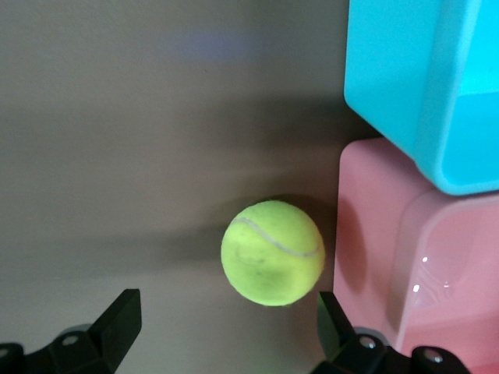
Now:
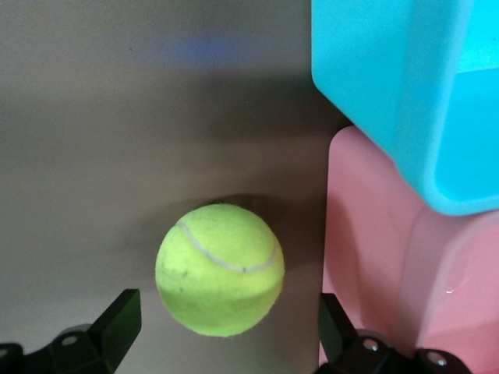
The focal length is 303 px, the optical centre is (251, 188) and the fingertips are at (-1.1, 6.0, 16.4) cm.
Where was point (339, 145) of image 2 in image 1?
[349, 154]
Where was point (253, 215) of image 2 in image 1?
[301, 211]
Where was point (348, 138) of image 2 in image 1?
[357, 148]
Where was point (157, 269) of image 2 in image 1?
[230, 257]
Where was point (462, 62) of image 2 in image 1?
[466, 87]
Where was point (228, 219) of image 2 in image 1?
[287, 215]
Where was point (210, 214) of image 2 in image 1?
[271, 212]
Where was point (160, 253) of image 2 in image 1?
[229, 245]
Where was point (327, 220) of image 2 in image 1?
[338, 221]
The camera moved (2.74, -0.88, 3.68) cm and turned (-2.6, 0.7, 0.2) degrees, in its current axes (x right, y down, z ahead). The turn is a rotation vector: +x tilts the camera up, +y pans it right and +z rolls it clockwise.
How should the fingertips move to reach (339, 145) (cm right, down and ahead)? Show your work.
Match in image 1: (349, 154)
Lens distortion: small
Corrected for the turn = (349, 154) rotated by (2.6, -0.7, -0.2) degrees = (345, 140)
Disparity in x = 345 - 339 = 6 px, too small to triangulate
Depth by eye ≈ 15.3 cm
Right of the camera = (x - centre x) × depth / focal length = (339 - 251) × 15.3 / 303 = 4.4 cm
Down from the camera = (y - centre y) × depth / focal length = (145 - 188) × 15.3 / 303 = -2.2 cm
Offset = (right, down, depth) - fingertips = (4.4, -2.2, 15.3) - (-1.1, 6.0, 16.4) = (5.5, -8.2, -1.1) cm
Between the fingers? no
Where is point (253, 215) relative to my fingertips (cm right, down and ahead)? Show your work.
Match in image 1: (301, 211)
Lens distortion: small
Corrected for the turn = (301, 211) rotated by (2.6, -0.7, -0.2) degrees = (297, 197)
Disparity in x = 297 - 253 = 44 px
Pixels from centre = 297 - 251 = 46 px
Depth = (focal length × move right - pixels from centre × move ahead) / disparity = (303 × 2.74 - 46 × 3.68) / 44 = (830.22 - 169.28) / 44 = 660.94 / 44 = 15.0 cm
Right of the camera = (x - centre x) × depth / focal length = (253 - 251) × 15.0 / 303 = 0.1 cm
Down from the camera = (y - centre y) × depth / focal length = (215 - 188) × 15.0 / 303 = 1.3 cm
Offset = (right, down, depth) - fingertips = (0.1, 1.3, 15.0) - (-1.1, 6.0, 16.4) = (1.2, -4.7, -1.4) cm
Between the fingers? no
